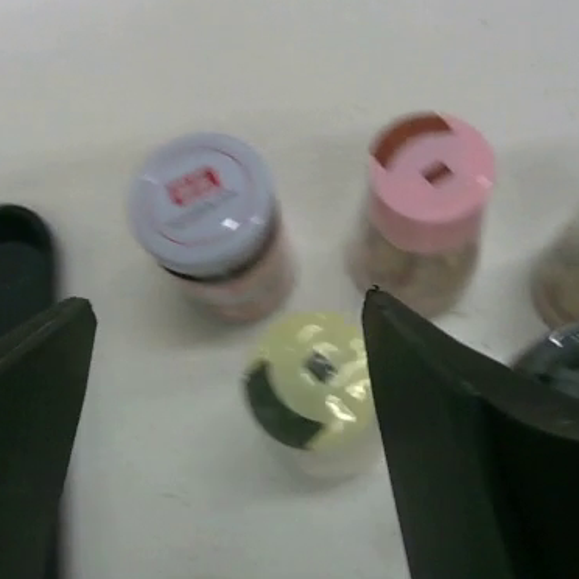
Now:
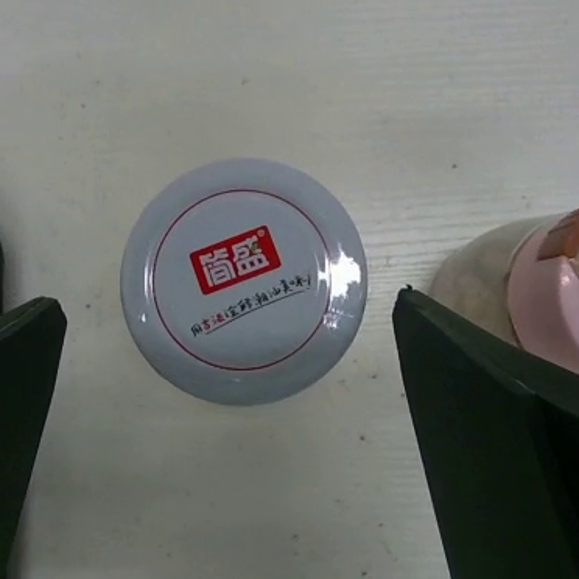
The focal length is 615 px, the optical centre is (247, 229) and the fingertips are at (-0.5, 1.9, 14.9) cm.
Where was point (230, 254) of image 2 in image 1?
[189, 182]
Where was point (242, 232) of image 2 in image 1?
[196, 169]
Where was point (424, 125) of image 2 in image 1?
[344, 140]
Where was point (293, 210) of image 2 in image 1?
[227, 156]
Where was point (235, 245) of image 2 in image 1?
[192, 176]
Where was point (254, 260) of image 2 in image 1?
[204, 184]
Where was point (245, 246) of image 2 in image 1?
[198, 177]
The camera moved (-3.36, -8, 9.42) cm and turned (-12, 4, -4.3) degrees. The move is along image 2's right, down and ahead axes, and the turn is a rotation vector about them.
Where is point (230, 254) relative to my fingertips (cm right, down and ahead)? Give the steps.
Same point in image 1: (189, 182)
Lens distortion: small
Corrected for the turn = (189, 182) rotated by (12, -4, 4.3) degrees = (151, 41)
Parallax in y = 41 - 254 = -213 px
Pixels from centre = 41 - 229 = -188 px
Depth = (focal length * move down - pixels from centre * move ahead) / parallax = (615 * (-8) - (-188) * 9.42) / (-213) = (-4920 - (-1770.96)) / (-213) = -3149.04 / (-213) = 14.8 cm
Right of the camera = (x - centre x) * depth / focal length = (230 - 247) * 14.8 / 615 = -0.4 cm
Down from the camera = (y - centre y) * depth / focal length = (254 - 229) * 14.8 / 615 = 0.6 cm
From the fingertips = (right, down, depth) - fingertips = (-0.4, 0.6, 14.8) - (-0.5, 1.9, 14.9) = (0.1, -1.3, -0.1) cm
Would closing now pinch that exact spot? maybe
